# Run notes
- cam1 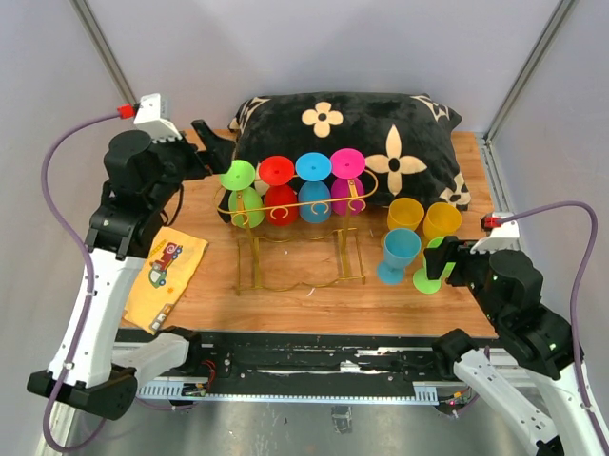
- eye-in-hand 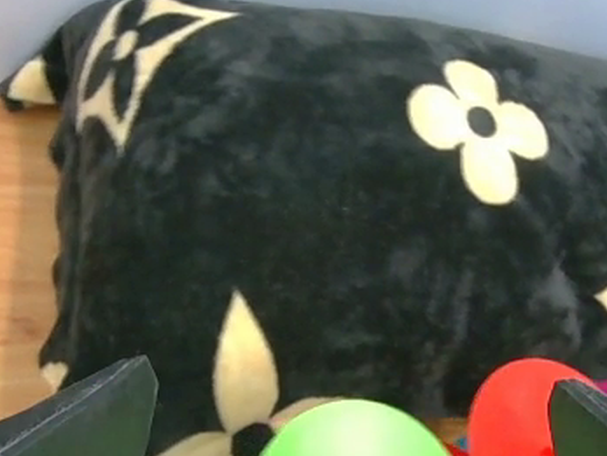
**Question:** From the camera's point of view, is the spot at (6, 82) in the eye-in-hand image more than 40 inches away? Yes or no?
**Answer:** No.

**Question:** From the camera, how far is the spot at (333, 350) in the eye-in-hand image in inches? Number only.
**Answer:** 16.9

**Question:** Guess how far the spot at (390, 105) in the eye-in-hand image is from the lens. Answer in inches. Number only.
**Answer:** 18.0

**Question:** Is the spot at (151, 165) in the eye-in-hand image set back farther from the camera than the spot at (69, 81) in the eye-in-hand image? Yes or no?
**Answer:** No.

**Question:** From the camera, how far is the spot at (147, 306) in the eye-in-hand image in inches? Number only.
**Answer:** 16.1

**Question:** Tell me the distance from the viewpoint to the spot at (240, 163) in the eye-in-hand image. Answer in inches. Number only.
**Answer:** 17.0

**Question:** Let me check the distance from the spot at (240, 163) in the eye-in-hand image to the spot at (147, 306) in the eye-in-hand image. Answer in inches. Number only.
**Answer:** 4.1

